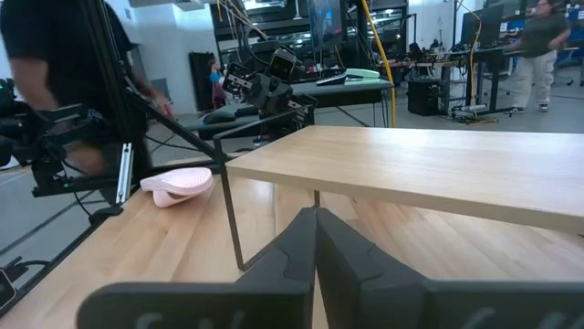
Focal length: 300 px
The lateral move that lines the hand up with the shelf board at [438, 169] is 11.8cm to the right.
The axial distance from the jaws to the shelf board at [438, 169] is 14.3cm.
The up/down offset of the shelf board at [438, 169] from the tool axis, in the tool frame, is 3.7cm down.
